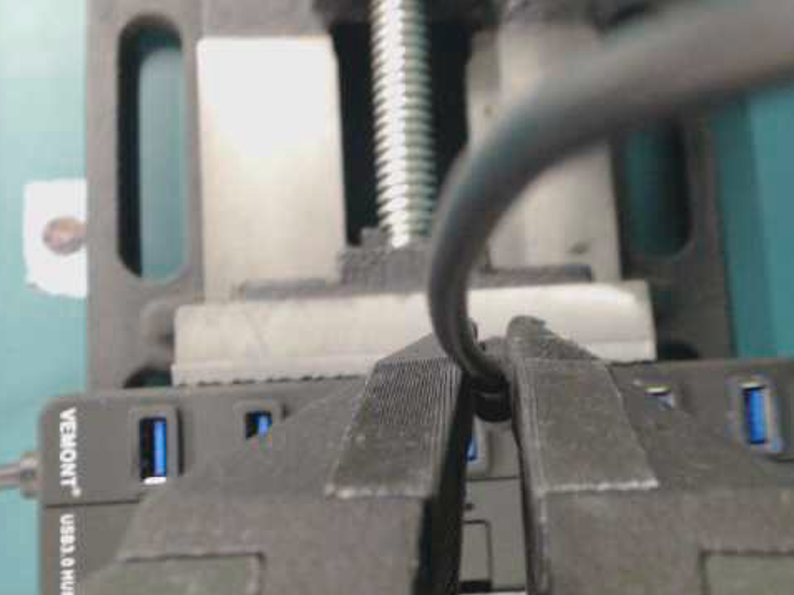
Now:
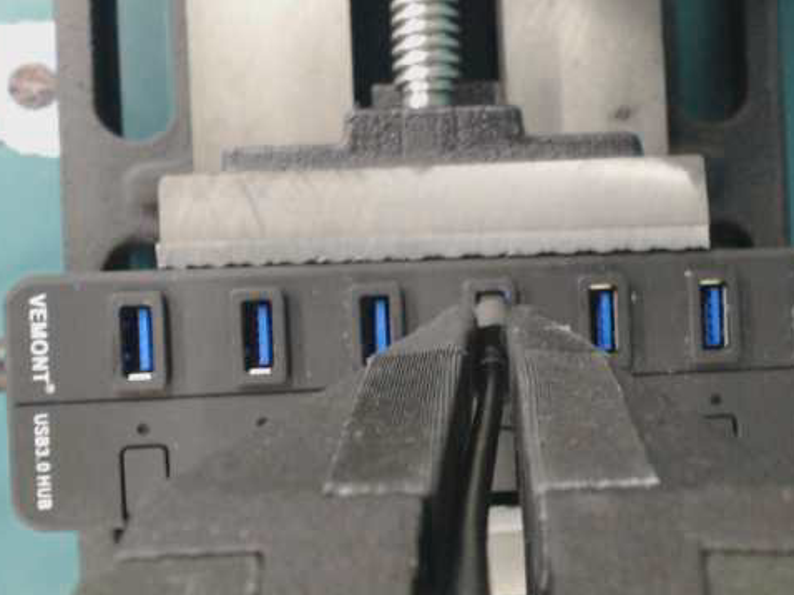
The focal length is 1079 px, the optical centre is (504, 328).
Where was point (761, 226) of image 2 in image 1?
[708, 346]
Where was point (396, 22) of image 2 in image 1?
[380, 175]
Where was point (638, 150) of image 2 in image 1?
[591, 277]
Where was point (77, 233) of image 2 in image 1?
[99, 361]
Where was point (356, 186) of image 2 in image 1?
[346, 313]
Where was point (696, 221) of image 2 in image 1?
[643, 337]
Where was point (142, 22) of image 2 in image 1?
[161, 179]
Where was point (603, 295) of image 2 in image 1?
hidden
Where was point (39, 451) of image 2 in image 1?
[64, 548]
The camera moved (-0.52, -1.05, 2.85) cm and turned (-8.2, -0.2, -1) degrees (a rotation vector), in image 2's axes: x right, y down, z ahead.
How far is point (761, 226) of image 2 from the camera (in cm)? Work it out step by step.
In image 1: (708, 346)
Lens distortion: small
With the camera's turn undone = (708, 346) rotated by (8.2, 0.2, 1) degrees = (714, 194)
Disparity in x = 714 - 761 = -47 px
Pixels from centre = 714 - 504 = 210 px
Depth = (focal length * move right - pixels from centre * move ahead) / disparity = (1079 * (-0.52) - 210 * 2.85) / (-47) = (-561.08 - 598.5) / (-47) = -1159.58 / (-47) = 24.7 cm
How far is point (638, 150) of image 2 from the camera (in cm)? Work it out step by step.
In image 1: (591, 277)
Lens distortion: small
With the camera's turn undone = (591, 277) rotated by (8.2, 0.2, 1) degrees = (599, 122)
Disparity in x = 599 - 638 = -39 px
Pixels from centre = 599 - 504 = 95 px
Depth = (focal length * move right - pixels from centre * move ahead) / disparity = (1079 * (-0.52) - 95 * 2.85) / (-39) = (-561.08 - 270.75) / (-39) = -831.83 / (-39) = 21.3 cm
